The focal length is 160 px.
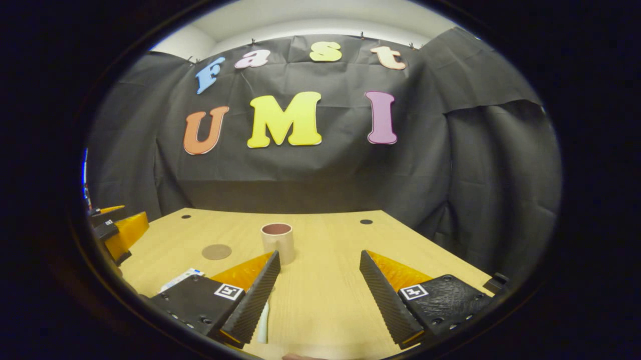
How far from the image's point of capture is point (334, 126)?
701mm

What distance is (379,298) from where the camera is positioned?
0.08 metres

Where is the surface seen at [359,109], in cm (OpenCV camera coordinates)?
(17.9, -40.7, 67.6)

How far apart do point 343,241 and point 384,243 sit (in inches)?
5.13

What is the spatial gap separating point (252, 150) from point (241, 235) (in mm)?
455

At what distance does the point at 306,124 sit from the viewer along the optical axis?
706mm

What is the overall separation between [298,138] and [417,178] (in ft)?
2.07

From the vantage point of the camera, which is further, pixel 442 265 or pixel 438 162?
pixel 438 162

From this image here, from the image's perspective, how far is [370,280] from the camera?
0.10m

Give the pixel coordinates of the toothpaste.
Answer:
(181, 278)

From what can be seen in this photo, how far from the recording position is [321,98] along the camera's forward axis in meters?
0.70

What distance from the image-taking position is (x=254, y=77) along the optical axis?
67.7 cm

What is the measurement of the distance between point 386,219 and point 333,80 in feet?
2.74

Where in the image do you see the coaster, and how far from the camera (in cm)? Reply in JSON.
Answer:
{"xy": [216, 251], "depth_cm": 35.2}

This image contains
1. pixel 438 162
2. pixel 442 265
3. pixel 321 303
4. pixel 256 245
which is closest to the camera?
pixel 321 303

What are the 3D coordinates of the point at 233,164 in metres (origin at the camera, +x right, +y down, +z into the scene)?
(-0.444, -0.110, 0.709)

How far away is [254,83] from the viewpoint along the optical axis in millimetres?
683

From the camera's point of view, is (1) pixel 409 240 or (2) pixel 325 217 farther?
(2) pixel 325 217

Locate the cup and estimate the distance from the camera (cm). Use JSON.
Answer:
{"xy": [278, 241], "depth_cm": 33.0}

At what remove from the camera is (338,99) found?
2.272ft
